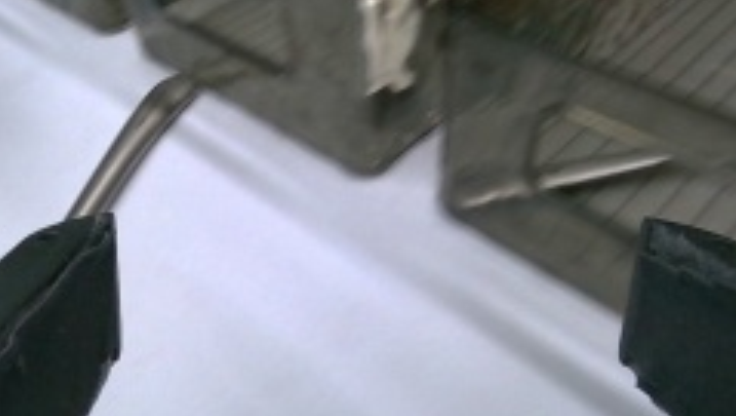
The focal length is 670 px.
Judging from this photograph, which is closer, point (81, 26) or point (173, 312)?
point (173, 312)

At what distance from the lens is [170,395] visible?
0.187m

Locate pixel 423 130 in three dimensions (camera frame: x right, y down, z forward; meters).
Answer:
(0.021, -0.030, 0.260)

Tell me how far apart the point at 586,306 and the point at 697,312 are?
0.125 meters

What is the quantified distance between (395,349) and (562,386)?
0.046 metres

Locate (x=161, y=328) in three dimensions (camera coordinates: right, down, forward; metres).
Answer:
(-0.064, 0.037, 0.204)

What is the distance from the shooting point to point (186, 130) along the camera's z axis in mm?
272

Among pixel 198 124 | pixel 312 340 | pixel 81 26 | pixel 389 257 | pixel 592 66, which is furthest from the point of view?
pixel 81 26

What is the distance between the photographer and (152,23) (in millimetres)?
289

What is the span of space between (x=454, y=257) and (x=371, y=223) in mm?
31

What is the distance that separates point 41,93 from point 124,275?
0.130 meters

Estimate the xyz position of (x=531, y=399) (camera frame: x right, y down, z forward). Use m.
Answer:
(0.044, 0.052, 0.186)

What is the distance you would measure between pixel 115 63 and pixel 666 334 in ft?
0.941

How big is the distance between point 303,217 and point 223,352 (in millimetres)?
59

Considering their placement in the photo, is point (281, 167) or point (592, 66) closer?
point (592, 66)

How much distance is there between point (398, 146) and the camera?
0.824 ft

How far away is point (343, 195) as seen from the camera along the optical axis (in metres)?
0.243

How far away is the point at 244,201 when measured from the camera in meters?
0.242

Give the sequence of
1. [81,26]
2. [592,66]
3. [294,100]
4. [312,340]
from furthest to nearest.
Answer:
[81,26] → [294,100] → [312,340] → [592,66]

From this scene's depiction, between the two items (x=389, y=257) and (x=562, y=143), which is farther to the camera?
(x=562, y=143)

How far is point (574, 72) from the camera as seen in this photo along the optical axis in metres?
0.167

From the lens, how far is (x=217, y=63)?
271 mm

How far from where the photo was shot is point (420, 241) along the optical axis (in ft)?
0.744
